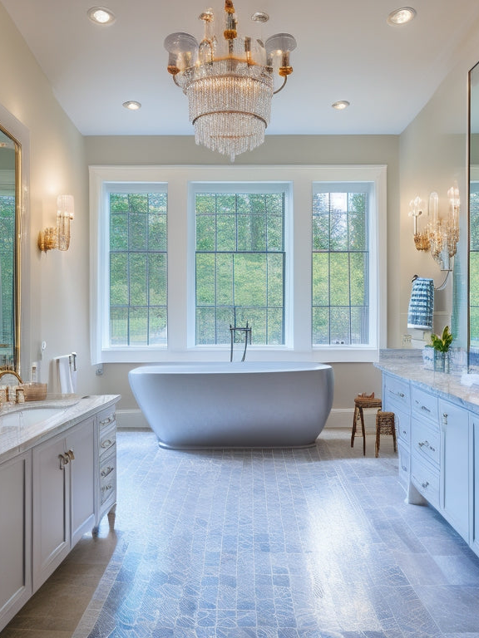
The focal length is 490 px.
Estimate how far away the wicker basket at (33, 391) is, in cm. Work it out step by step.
Edges: (23, 392), (47, 392)
Real size ≈ 13.1 cm
Size in pixels = 47 − 23 = 24 px
Depth = focal length × real size ÷ size in pixels = 490 × 13.1 ÷ 24 = 267.5 cm
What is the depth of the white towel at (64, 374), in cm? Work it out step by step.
Edges: (61, 355), (67, 394)
Real size ≈ 31.1 cm
Size in pixels = √((67 − 61)² + (394 − 355)²) = 39 px
Depth = focal length × real size ÷ size in pixels = 490 × 31.1 ÷ 39 = 390.7 cm
